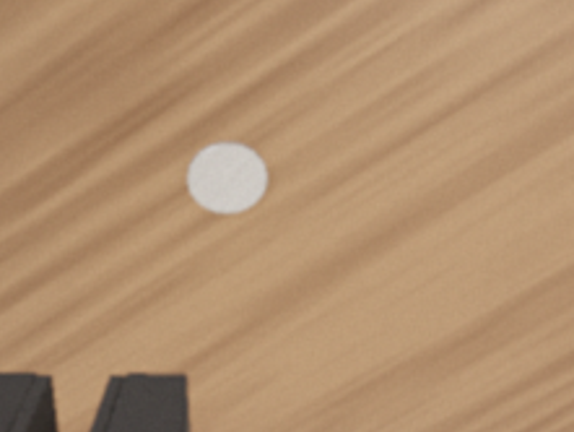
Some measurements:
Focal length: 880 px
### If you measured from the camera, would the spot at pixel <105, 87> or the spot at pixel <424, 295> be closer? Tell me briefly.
The spot at pixel <105, 87>, I think.

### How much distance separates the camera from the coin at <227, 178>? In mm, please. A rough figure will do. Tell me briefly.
About 227 mm.

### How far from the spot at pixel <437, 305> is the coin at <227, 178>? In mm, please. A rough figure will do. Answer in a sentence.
I get 75 mm.

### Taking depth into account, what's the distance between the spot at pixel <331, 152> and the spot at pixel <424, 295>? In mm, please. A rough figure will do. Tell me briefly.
~56 mm

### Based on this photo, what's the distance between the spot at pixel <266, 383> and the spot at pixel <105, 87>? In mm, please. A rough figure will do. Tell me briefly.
About 105 mm apart.

